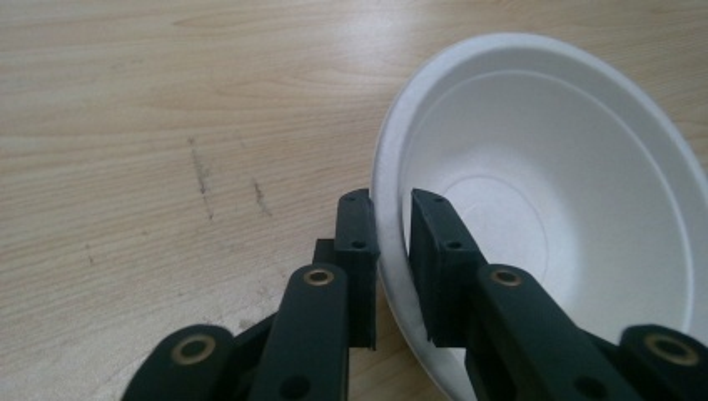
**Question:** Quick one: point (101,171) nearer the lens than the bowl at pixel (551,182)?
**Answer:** yes

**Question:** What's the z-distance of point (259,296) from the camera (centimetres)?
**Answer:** 13.7

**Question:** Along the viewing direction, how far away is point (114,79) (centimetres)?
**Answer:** 17.4

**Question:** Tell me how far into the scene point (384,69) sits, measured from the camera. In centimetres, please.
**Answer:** 21.2

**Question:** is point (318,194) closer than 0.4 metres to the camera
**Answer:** yes

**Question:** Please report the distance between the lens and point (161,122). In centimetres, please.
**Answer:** 16.6

